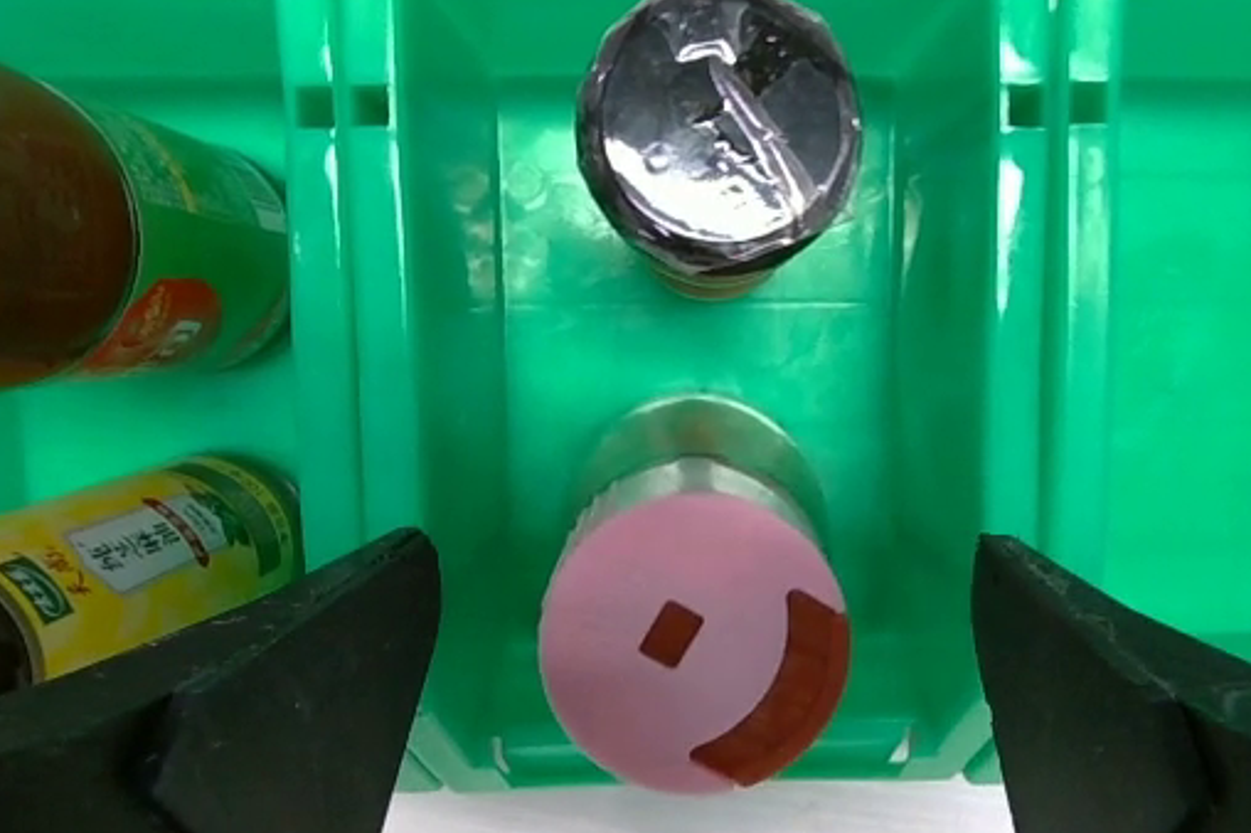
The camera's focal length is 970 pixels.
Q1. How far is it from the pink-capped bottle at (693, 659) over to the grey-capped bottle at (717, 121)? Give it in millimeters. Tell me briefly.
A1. Best guess: 77 mm.

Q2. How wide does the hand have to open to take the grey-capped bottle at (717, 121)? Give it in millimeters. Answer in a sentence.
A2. I'd put it at 41 mm.

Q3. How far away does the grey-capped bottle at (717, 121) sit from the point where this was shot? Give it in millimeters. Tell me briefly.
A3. Maybe 134 mm.

